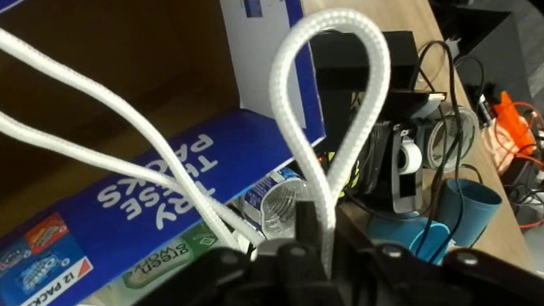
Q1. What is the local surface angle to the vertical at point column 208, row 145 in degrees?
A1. 4 deg

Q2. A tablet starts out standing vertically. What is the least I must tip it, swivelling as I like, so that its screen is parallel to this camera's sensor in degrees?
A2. 54 deg

